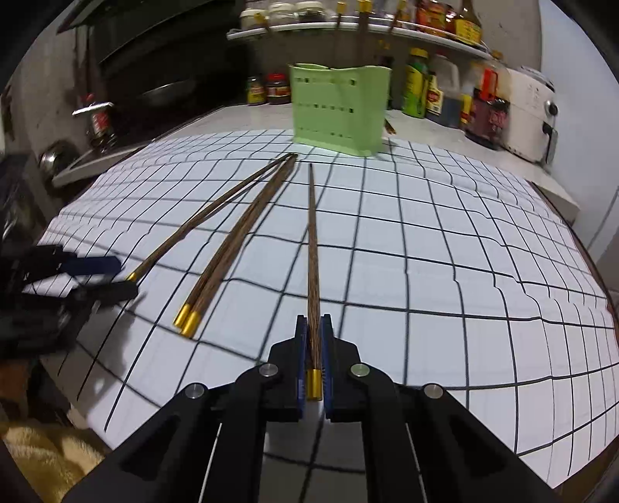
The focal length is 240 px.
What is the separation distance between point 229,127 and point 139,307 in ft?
1.624

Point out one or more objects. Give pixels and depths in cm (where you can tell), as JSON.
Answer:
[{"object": "white appliance", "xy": [528, 114]}, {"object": "yellow towel", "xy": [42, 453]}, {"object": "chopstick", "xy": [313, 240], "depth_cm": 18.1}, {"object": "shelf", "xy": [347, 26]}]

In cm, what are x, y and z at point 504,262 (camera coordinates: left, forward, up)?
(-17.4, 16.5, 0.1)

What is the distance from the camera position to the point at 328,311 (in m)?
0.142

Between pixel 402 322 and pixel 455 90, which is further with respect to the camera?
pixel 455 90

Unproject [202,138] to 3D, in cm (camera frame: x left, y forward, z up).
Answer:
(23.8, 42.3, 27.2)

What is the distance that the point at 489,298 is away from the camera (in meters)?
0.139

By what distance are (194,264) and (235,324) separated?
0.222ft

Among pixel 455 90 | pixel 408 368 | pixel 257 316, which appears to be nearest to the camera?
pixel 408 368

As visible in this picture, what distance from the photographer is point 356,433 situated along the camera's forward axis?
0.303ft

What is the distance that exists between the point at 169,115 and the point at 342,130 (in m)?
0.667

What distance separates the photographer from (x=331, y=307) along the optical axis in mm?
143

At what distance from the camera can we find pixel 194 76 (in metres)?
0.650

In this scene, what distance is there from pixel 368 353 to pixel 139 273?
18.4 cm

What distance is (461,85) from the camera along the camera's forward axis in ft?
1.517

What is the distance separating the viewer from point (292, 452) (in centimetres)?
8.6

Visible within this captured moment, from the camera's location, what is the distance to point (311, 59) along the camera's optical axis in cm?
58.7

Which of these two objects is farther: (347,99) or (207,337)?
(347,99)
